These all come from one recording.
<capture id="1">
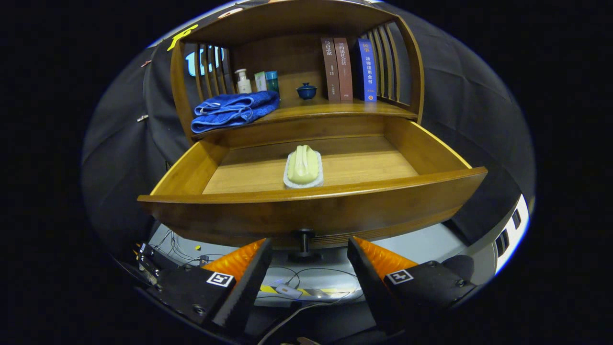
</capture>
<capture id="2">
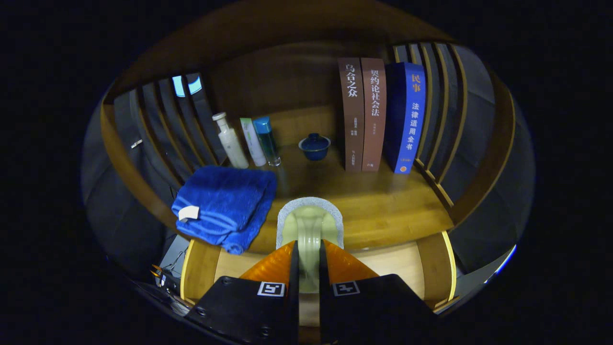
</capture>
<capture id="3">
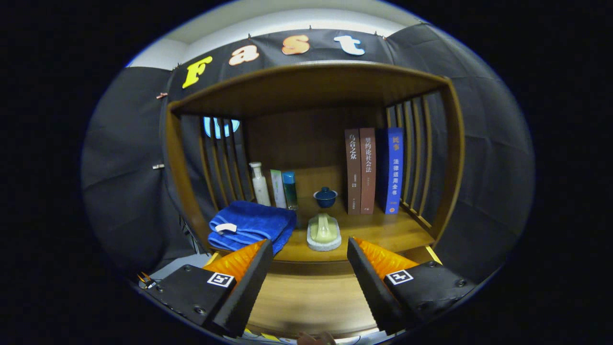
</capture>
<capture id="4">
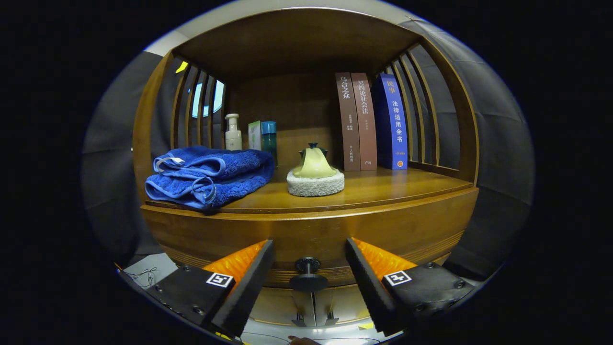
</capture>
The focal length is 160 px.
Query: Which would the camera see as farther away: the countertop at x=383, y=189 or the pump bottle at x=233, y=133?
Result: The pump bottle.
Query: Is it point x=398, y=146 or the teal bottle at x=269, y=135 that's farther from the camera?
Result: The teal bottle at x=269, y=135.
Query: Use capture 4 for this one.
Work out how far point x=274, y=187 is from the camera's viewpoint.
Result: 22.6 cm.
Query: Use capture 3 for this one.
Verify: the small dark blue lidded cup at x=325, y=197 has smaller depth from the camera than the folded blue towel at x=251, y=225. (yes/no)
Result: No.
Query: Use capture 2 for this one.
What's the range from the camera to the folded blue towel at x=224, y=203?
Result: 21.9 cm.
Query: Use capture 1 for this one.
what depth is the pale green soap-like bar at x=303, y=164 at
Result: 27.8 cm.
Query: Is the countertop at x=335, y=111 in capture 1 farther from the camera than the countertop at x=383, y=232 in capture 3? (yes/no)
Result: No.
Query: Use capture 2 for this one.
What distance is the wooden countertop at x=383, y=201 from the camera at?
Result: 25.4 cm.
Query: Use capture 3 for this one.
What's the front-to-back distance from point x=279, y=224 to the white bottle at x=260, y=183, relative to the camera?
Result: 15.3 cm.
